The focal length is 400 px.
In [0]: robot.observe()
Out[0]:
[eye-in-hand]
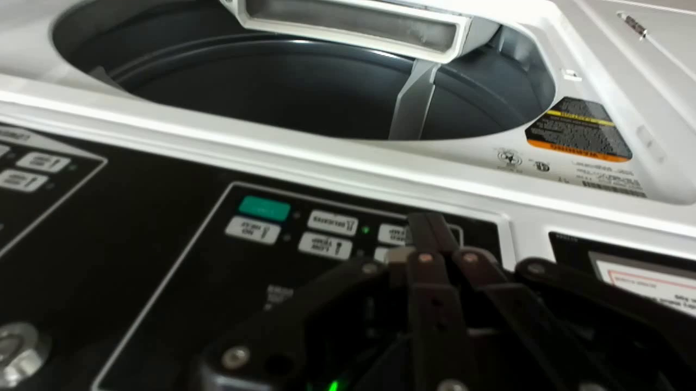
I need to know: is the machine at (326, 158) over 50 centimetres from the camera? no
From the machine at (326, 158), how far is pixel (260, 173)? Best guess: 4.0 centimetres.
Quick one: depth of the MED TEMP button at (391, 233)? I'd estimate 19.4 centimetres.
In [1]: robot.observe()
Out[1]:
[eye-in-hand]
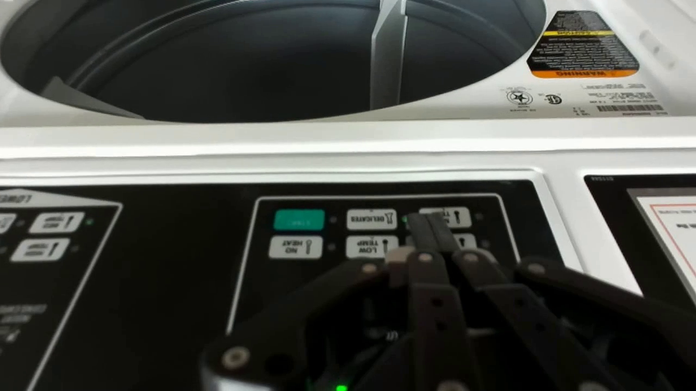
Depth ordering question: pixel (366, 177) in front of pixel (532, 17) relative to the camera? yes
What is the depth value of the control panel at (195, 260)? Maybe 17.6 centimetres.
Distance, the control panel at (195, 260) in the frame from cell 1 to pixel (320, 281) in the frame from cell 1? ~8.6 centimetres
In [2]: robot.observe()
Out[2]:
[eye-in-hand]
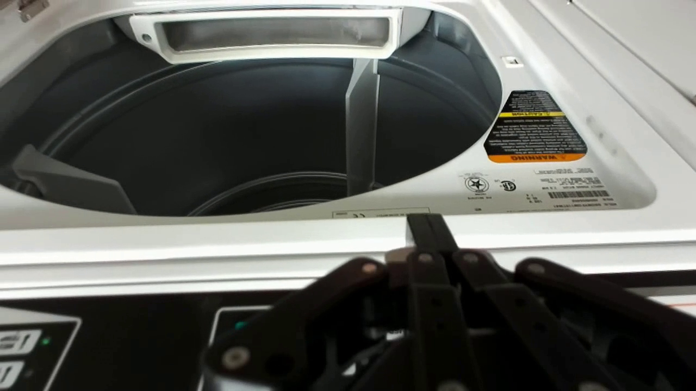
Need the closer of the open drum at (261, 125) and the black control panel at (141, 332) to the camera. The black control panel.
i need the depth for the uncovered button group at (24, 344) Approximately 18.8 centimetres.
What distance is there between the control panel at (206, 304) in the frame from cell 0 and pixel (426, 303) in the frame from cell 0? 9.4 centimetres
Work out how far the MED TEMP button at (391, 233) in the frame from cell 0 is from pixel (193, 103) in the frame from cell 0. Looks like 63.9 centimetres.
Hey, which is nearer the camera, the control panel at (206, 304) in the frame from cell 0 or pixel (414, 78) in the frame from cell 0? That's the control panel at (206, 304) in the frame from cell 0.
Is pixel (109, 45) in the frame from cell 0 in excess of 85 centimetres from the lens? no
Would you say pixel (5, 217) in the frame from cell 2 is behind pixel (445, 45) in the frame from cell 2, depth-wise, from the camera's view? no
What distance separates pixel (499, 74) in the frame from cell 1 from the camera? 30.0 centimetres, roughly.
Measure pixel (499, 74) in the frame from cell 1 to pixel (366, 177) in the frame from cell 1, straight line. About 16.1 centimetres.
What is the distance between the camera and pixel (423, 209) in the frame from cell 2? Approximately 27.9 centimetres.
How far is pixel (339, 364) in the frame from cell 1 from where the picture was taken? Roughly 11.2 centimetres from the viewpoint.
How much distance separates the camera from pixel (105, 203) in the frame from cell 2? Roughly 56.0 centimetres from the viewpoint.
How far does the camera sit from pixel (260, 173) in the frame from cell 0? Roughly 21.6 centimetres.
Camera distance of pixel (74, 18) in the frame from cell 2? I'd estimate 51.0 centimetres.
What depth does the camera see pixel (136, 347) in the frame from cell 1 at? Roughly 15.1 centimetres.
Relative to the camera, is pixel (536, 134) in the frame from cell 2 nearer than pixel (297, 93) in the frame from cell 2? yes
